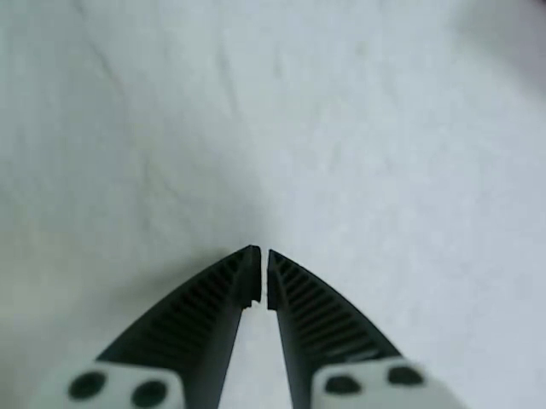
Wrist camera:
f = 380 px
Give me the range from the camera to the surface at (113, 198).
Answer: 126 millimetres
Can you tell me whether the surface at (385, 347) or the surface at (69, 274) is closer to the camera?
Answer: the surface at (385, 347)
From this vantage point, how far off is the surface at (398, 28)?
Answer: 141 millimetres
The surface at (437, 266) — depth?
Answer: 145 millimetres
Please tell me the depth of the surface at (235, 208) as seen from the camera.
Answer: 132 millimetres
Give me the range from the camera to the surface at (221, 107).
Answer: 131 millimetres
